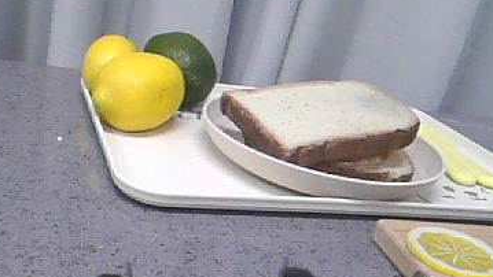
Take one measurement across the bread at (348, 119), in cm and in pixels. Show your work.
Real span: about 14.4 cm
Opposite edges: (242, 131), (414, 112)
Apparent span = sqrt((414 - 242)^2 + (131 - 112)^2) = 173 px
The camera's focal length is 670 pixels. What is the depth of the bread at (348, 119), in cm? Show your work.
Depth = focal length * real span / apparent span = 670 * 14.4 / 173 = 55.8 cm
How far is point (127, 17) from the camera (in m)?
0.727
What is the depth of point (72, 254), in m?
0.361
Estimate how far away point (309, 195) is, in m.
0.492
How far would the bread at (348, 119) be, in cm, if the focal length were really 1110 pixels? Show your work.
Depth = focal length * real span / apparent span = 1110 * 14.4 / 173 = 92.4 cm
